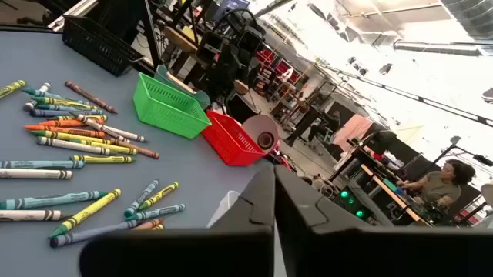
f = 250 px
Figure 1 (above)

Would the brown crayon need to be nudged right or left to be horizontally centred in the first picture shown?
right
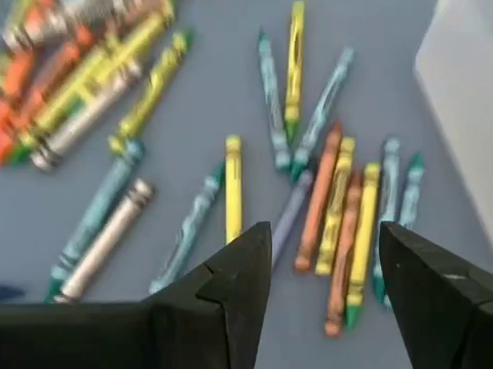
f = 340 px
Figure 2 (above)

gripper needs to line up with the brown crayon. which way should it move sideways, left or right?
right
